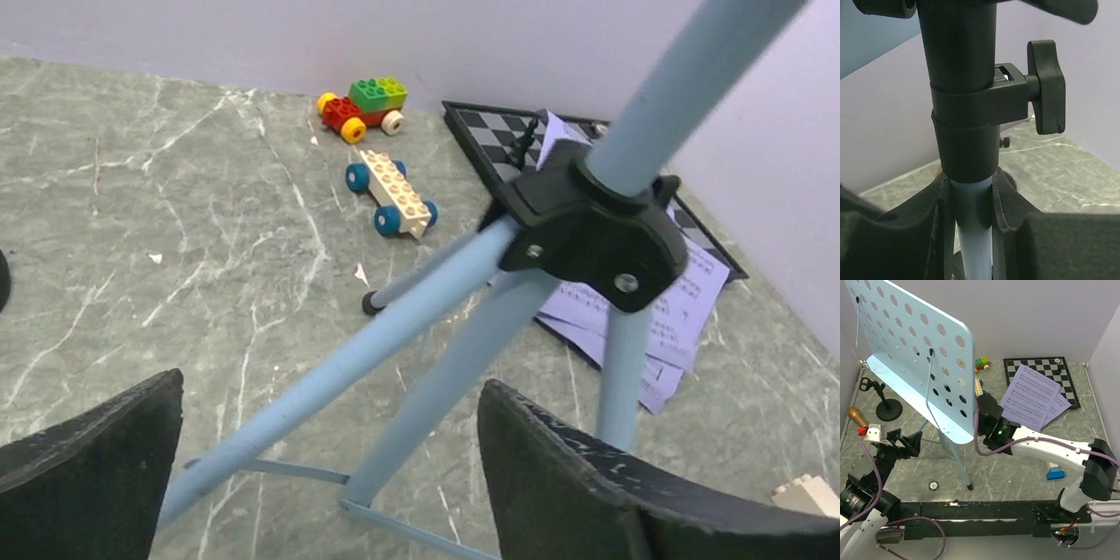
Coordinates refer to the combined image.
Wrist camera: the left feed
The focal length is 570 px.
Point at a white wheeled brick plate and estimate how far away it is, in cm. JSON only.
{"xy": [396, 196], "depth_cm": 56.2}
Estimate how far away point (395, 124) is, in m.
0.671
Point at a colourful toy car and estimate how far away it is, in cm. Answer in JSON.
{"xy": [362, 108], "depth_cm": 64.2}
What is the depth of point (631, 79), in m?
0.803
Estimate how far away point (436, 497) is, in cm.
40.5
